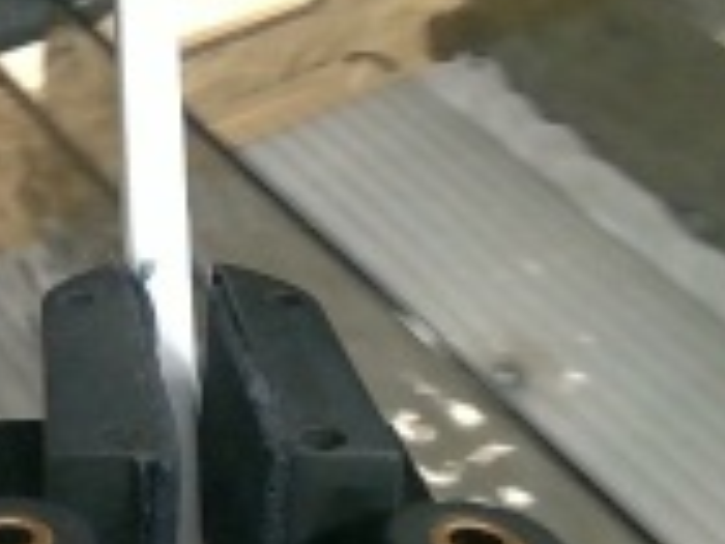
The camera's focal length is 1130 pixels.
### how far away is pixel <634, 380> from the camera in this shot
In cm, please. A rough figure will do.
Estimated at 34 cm.

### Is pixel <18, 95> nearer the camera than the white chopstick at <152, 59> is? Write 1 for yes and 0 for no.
0

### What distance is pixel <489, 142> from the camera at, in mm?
397 mm.

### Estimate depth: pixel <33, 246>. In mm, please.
Looks like 271 mm.

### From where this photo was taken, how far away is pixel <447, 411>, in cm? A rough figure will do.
About 23 cm.

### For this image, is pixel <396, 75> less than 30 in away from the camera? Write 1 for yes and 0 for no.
1

